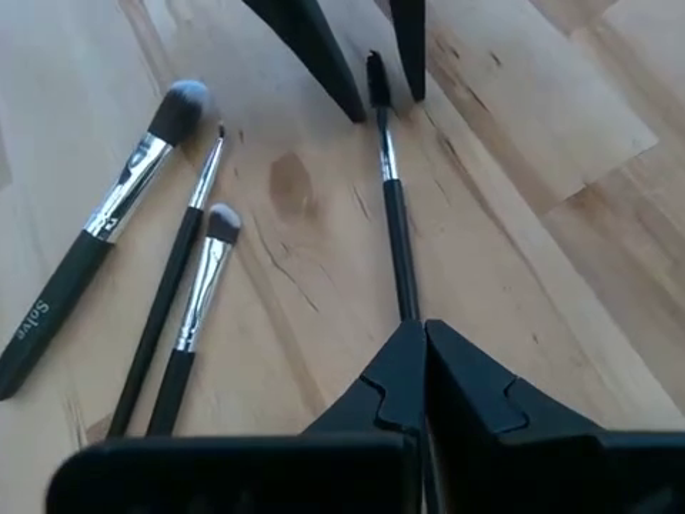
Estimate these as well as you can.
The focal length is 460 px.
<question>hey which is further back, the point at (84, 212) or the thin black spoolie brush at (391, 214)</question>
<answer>The point at (84, 212) sits farther back.</answer>
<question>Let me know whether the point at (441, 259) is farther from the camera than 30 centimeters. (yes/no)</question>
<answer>no</answer>
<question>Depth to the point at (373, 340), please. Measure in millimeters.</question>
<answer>149 millimeters from the camera.</answer>
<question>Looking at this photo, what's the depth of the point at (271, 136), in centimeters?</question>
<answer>About 18.5 centimeters from the camera.</answer>
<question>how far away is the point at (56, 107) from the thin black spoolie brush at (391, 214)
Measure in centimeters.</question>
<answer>Somewhere around 18.2 centimeters.</answer>
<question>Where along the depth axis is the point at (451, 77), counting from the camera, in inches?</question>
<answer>I'd estimate 6.5 inches.</answer>
